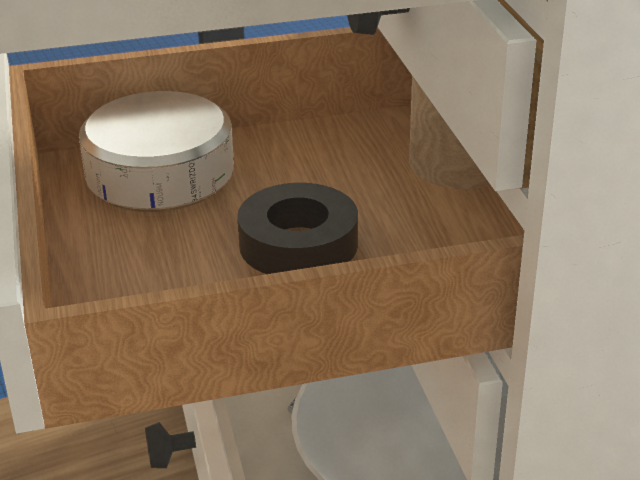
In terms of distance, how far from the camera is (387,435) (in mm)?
734

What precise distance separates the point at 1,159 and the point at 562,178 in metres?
0.265

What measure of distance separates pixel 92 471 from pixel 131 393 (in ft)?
0.861

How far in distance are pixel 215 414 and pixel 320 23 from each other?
2466mm

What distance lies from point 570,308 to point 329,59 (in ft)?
0.878

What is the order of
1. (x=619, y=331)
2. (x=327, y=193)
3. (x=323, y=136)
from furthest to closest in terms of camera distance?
(x=323, y=136) > (x=327, y=193) > (x=619, y=331)

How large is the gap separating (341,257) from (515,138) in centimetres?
14.1

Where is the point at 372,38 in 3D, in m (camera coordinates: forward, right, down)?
(0.706, 0.032, -0.122)

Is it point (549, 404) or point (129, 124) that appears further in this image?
point (129, 124)

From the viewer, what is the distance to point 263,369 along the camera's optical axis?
51.3cm

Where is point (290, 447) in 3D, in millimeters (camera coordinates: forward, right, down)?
(732, -19, 131)

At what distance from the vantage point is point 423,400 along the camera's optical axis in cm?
75.9

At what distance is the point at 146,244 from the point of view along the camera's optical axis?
2.007 feet

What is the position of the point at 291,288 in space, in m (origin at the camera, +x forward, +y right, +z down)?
(0.492, -0.012, 0.021)

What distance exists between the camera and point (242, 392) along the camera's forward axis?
51.7cm

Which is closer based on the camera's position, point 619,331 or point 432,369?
point 619,331

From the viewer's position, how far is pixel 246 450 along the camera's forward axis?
731 millimetres

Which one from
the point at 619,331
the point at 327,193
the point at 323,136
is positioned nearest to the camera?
the point at 619,331

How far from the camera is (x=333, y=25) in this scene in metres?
3.023

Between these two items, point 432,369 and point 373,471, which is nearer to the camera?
point 432,369

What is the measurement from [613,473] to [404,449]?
0.179m

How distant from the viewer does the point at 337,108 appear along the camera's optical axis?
0.727 metres

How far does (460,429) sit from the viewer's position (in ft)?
1.928
